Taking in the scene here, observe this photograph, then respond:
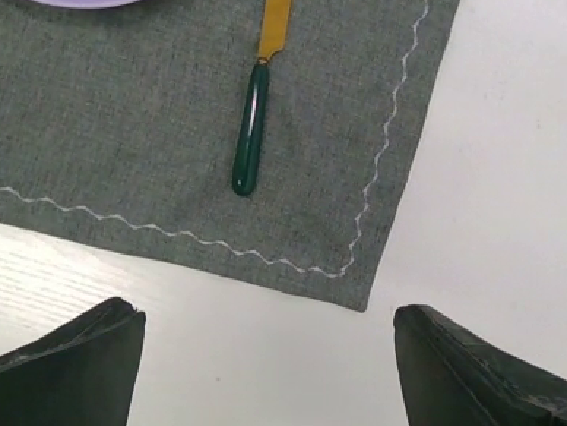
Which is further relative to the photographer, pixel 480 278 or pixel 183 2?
pixel 480 278

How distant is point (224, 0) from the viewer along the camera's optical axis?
36.1cm

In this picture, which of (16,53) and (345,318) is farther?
(345,318)

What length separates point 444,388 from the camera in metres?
0.10

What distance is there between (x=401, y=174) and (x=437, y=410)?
0.960 feet

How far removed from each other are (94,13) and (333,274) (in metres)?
0.22

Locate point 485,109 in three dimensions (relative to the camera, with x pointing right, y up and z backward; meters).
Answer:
(0.139, 0.071, -0.400)

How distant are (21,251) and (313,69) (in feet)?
0.71

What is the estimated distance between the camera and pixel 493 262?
0.41 meters

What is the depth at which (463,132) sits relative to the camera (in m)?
0.40

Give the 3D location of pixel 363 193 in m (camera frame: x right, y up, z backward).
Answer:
(0.053, 0.012, -0.386)

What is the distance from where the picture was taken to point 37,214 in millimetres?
352

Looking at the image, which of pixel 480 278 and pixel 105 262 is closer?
pixel 105 262

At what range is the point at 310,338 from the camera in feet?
1.27

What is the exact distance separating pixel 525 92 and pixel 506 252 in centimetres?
11.2

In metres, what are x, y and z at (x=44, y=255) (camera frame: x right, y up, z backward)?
(-0.149, -0.027, -0.354)

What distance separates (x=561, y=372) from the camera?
0.42 metres

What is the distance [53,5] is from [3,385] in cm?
29.6

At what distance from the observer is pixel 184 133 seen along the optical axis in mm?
364

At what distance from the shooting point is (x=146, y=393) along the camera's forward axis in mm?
371

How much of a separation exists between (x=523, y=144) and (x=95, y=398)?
371 millimetres
